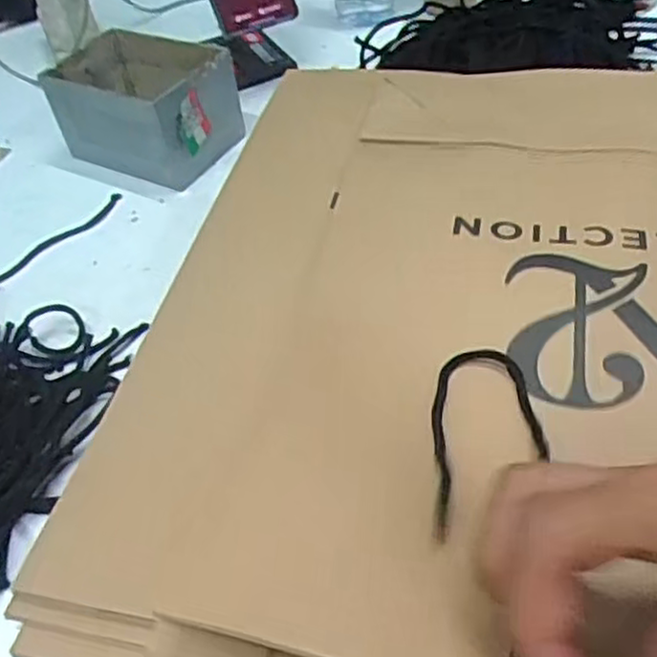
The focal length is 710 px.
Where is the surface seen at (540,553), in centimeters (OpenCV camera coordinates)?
(5.7, 6.0, 19.2)

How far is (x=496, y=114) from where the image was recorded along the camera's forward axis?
0.468 m

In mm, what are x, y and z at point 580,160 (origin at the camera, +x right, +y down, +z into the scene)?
(161, -107, 456)

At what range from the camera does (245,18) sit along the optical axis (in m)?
0.661

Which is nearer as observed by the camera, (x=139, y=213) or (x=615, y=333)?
(x=615, y=333)

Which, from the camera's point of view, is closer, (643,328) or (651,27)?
(643,328)

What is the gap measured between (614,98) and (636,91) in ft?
0.067

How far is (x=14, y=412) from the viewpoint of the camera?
1.461 feet

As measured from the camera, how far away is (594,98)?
1.548ft

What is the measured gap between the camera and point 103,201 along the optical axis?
616 mm

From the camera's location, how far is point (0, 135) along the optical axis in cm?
71.5

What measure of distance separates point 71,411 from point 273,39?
488 mm

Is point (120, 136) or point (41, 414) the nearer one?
point (41, 414)

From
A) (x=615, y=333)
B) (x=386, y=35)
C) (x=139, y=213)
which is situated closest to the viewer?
(x=615, y=333)

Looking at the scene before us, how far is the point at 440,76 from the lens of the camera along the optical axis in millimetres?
520

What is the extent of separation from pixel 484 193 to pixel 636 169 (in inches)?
3.70

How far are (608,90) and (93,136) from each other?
1.392 ft

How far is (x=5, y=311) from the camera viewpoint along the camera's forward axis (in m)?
0.523

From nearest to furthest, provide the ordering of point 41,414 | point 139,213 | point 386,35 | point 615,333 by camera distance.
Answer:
1. point 615,333
2. point 41,414
3. point 139,213
4. point 386,35

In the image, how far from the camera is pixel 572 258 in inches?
15.34

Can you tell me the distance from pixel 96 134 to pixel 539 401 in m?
0.466

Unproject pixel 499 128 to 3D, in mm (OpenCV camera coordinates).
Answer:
(111, -129, 462)

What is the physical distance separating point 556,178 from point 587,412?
190mm
